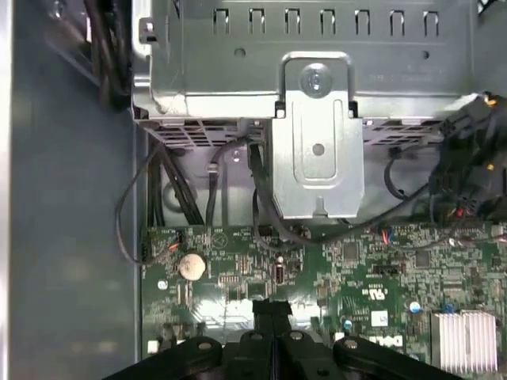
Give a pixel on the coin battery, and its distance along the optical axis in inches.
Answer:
(x=191, y=267), 9 inches
